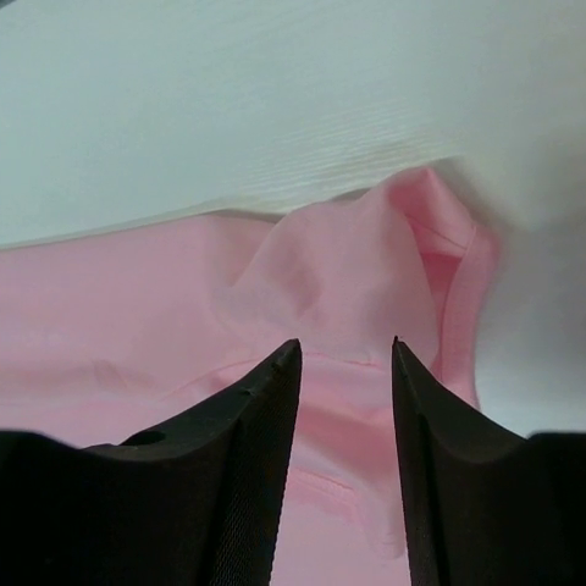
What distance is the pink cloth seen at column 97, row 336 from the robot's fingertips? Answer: roughly 215 mm
